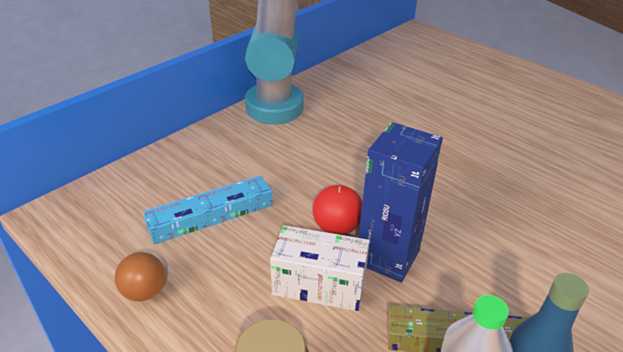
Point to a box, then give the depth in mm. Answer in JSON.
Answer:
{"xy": [319, 267], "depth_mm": 715}

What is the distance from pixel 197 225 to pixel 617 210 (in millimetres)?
694

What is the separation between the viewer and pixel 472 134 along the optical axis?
109.0cm

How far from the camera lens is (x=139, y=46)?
3041 mm

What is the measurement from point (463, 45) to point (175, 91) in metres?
0.757

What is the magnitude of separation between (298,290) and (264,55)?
1.536 feet

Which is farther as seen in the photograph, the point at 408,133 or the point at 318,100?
the point at 318,100

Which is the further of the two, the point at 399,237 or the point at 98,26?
the point at 98,26

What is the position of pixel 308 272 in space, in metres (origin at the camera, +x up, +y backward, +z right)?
(-0.127, -0.725, -0.003)

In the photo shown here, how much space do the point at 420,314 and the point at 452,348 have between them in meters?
0.168

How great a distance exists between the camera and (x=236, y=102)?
3.838ft

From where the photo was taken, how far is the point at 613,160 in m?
1.031

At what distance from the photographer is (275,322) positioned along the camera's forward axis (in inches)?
24.41

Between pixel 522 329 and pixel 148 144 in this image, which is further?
pixel 148 144

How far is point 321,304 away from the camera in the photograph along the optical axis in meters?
0.761

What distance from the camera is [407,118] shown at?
3.713ft

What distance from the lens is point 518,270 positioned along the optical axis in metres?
0.815

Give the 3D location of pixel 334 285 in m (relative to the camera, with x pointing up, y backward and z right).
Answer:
(-0.146, -0.730, 0.031)
